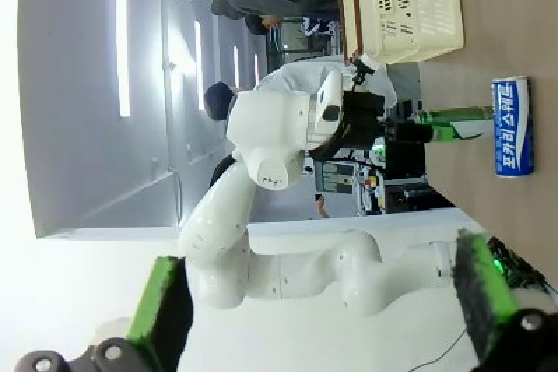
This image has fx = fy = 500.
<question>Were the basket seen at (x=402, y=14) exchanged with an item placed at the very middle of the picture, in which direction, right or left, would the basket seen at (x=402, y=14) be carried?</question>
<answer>Left</answer>
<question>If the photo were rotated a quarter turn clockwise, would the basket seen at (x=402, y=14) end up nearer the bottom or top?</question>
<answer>Bottom</answer>
